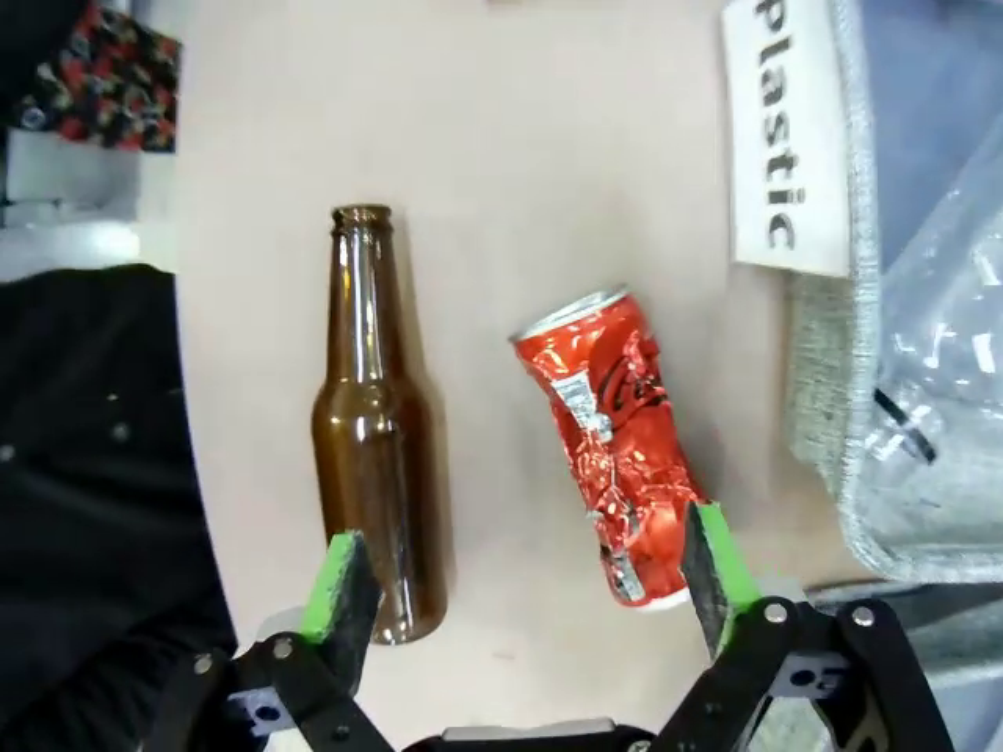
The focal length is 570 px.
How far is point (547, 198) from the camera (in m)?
0.233
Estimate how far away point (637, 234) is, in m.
0.227
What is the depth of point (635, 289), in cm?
23.2
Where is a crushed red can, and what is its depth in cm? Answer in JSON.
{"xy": [590, 353], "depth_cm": 19.4}
